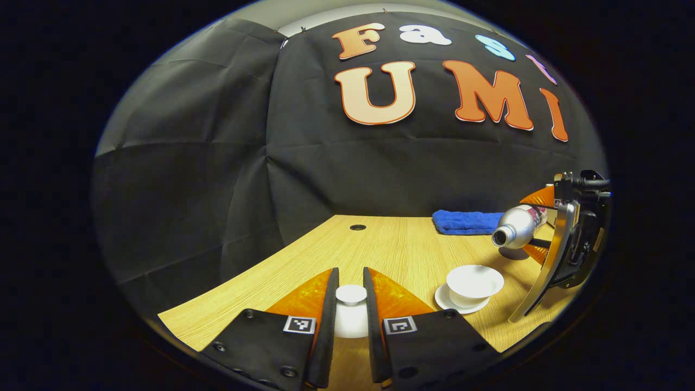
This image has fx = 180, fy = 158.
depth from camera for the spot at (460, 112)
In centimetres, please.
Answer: 45.7 centimetres
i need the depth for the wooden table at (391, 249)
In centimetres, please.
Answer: 42.9 centimetres
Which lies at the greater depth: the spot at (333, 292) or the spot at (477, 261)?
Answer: the spot at (477, 261)
